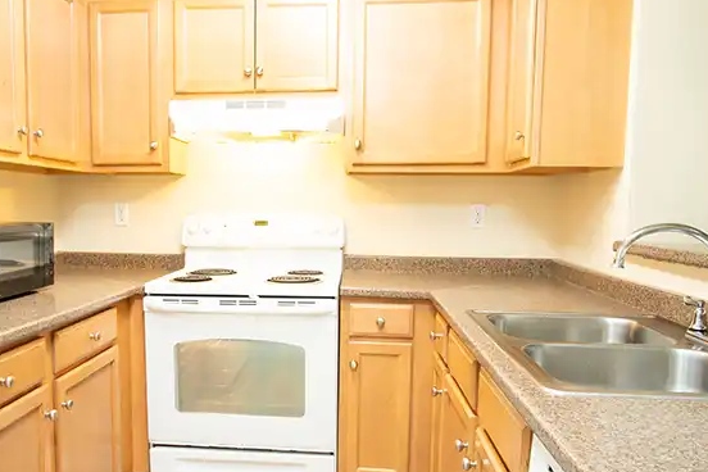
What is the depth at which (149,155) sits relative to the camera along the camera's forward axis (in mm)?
2566

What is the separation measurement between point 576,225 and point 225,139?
5.20 feet

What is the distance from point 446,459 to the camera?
190 centimetres

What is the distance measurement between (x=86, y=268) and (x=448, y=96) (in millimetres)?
1921

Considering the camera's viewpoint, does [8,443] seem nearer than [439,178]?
Yes

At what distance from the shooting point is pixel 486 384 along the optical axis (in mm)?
1441

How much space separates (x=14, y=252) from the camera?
1891 millimetres

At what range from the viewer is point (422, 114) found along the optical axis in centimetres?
260

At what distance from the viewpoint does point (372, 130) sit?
2.59 m

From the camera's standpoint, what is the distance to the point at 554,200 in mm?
2901

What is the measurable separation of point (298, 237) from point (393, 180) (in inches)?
21.0

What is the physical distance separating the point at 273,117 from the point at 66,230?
1329 millimetres

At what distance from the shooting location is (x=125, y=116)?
2.55m

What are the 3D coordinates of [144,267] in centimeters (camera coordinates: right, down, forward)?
(-107, 16, 288)

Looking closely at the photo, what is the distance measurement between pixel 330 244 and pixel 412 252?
1.32 feet

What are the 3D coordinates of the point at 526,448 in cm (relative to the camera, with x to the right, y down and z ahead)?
(31, 39, 112)

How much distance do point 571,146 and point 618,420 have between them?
1400 mm

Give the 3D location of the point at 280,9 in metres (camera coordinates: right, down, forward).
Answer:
(-0.33, -0.97, 2.56)

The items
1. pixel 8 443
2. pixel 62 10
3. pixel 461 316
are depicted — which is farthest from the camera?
pixel 62 10

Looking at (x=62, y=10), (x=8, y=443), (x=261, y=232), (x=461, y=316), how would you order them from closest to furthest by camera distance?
(x=8, y=443)
(x=461, y=316)
(x=62, y=10)
(x=261, y=232)

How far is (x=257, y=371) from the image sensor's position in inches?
90.3

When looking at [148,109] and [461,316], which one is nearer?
[461,316]

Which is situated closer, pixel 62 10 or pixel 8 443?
pixel 8 443
